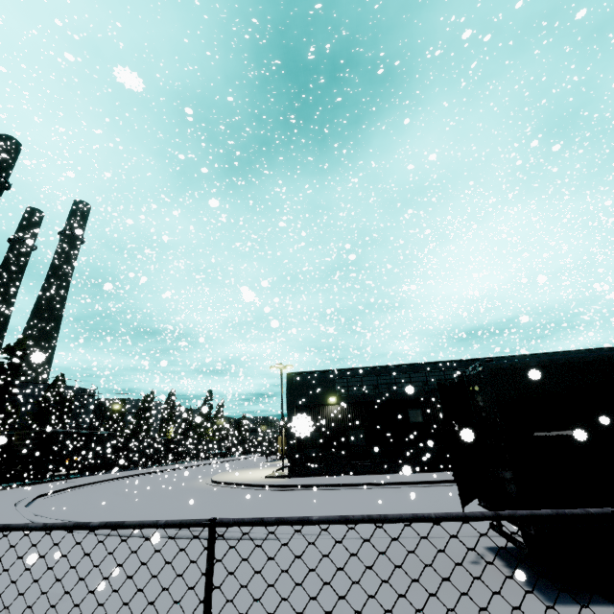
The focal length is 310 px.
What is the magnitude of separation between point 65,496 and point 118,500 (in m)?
6.64

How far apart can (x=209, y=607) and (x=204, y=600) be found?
4cm

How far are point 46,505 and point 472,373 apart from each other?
2455 centimetres

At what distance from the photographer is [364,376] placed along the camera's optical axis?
25516 millimetres

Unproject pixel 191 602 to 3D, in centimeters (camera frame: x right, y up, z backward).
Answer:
(-192, -489, -509)

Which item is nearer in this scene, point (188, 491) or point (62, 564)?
point (62, 564)

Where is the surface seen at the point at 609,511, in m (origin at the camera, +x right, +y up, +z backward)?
(1.44, -0.97, -1.46)

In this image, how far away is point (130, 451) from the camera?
44.0m

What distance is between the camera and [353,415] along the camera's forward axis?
79.8ft

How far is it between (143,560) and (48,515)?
9.93 metres

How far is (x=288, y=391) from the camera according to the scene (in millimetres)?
25594

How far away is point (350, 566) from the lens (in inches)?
246

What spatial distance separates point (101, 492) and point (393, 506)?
22024mm

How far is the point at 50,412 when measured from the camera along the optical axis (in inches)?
1841

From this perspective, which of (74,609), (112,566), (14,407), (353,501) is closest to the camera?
(74,609)

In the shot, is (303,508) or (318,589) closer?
(318,589)

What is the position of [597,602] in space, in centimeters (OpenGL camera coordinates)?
(424, -432, -448)

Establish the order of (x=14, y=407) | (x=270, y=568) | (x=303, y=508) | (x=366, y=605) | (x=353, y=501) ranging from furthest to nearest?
(x=14, y=407) > (x=353, y=501) > (x=303, y=508) > (x=270, y=568) > (x=366, y=605)

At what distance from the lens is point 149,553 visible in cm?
767

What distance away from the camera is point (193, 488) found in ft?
72.8

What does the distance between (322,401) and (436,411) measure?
8837mm

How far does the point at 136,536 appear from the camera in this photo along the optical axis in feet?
30.1

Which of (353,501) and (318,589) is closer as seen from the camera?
(318,589)
